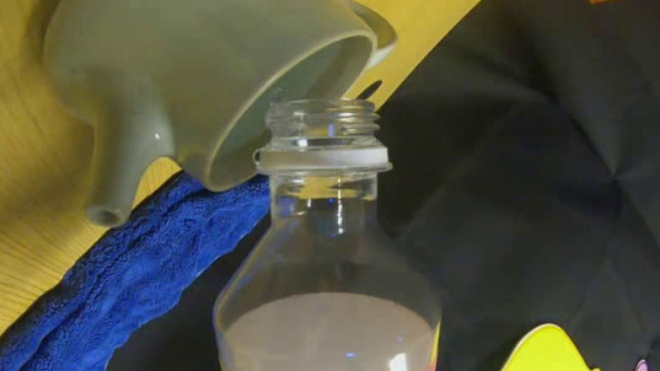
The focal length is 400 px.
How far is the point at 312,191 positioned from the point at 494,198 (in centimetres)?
55.7

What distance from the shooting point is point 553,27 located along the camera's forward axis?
0.59 metres

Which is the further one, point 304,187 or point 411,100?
point 411,100

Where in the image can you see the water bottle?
[330,363]

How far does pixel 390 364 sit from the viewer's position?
6.9 centimetres

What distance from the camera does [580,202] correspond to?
576 mm

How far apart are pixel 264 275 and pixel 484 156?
22.28 inches

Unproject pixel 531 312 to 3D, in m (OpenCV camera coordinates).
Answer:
(0.340, 0.222, 0.561)

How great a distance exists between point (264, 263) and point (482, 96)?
23.51 inches

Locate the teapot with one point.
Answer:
(193, 48)

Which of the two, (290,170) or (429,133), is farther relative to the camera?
(429,133)

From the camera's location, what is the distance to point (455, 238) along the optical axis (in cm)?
57.3

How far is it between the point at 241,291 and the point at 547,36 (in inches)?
29.26

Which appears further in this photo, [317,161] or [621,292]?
[621,292]

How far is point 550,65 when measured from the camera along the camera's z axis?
58.9cm

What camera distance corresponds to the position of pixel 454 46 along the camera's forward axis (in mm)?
602

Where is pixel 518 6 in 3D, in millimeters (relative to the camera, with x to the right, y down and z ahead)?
(336, -403, 606)

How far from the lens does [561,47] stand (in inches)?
23.22

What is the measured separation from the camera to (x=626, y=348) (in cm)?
55.1
